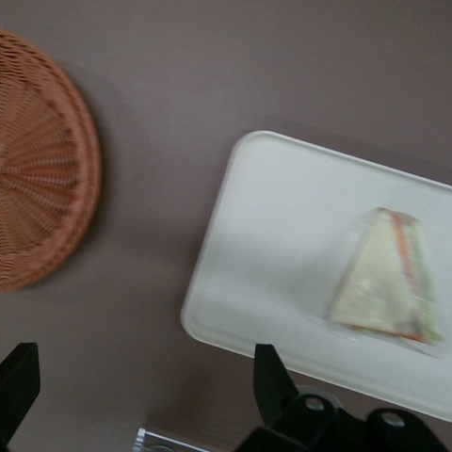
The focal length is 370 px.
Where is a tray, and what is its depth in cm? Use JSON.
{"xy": [278, 236], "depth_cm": 43.2}
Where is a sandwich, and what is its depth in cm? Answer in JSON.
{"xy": [386, 277], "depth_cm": 42.7}
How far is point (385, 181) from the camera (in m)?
0.411
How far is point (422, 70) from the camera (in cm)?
39.0
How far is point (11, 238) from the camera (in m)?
0.457
